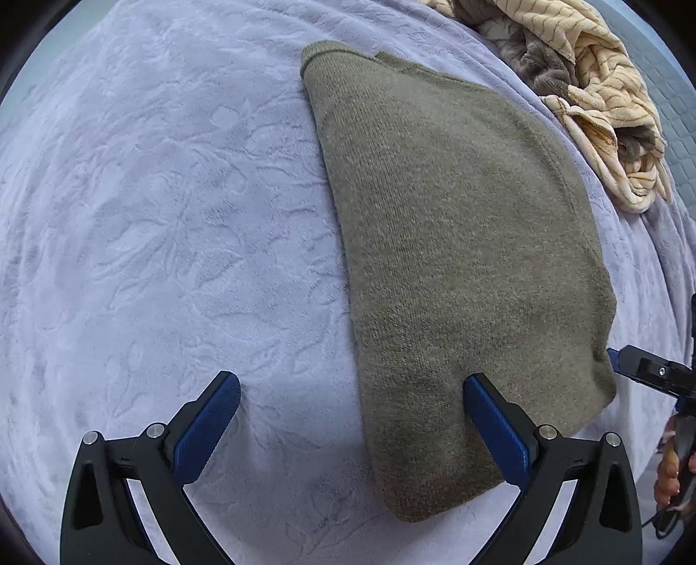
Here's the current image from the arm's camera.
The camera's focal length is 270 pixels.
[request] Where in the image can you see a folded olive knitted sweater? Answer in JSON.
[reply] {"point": [457, 261]}
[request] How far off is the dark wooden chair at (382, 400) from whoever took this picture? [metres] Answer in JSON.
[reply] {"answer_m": null}
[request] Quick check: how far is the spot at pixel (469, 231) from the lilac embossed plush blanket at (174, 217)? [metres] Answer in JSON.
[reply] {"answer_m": 0.155}
